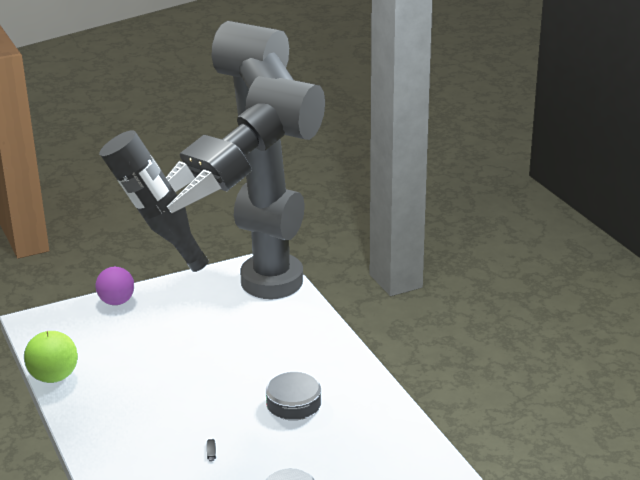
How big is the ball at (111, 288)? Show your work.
Real size ≈ 6.4 cm
Edge pixels: (101, 299), (128, 272)
Size in pixels = sqrt((128 - 101)^2 + (299 - 272)^2) = 38 px
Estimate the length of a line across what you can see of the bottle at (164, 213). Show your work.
Real size ≈ 23.7 cm
Edge pixels: (114, 137), (201, 269)
Size in pixels = sqrt((201 - 114)^2 + (269 - 137)^2) = 158 px
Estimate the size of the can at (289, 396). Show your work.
Real size ≈ 8.1 cm
Edge pixels: (266, 398), (320, 394)
Size in pixels = sqrt((320 - 266)^2 + (398 - 394)^2) = 54 px
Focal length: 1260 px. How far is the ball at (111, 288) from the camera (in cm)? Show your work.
Depth = focal length * real size / size in pixels = 1260 * 6.4 / 38 = 212.2 cm
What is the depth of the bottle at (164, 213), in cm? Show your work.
Depth = focal length * real size / size in pixels = 1260 * 23.7 / 158 = 189.0 cm
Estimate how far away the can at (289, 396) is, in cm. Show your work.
Depth = focal length * real size / size in pixels = 1260 * 8.1 / 54 = 189.0 cm
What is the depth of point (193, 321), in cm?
213.8
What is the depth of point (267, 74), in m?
1.915
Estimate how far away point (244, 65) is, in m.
1.942
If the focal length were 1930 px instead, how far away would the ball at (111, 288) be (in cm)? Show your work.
Depth = focal length * real size / size in pixels = 1930 * 6.4 / 38 = 325.1 cm
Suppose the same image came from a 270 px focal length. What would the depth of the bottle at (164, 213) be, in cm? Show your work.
Depth = focal length * real size / size in pixels = 270 * 23.7 / 158 = 40.5 cm
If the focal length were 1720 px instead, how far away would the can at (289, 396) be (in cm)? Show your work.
Depth = focal length * real size / size in pixels = 1720 * 8.1 / 54 = 258.0 cm
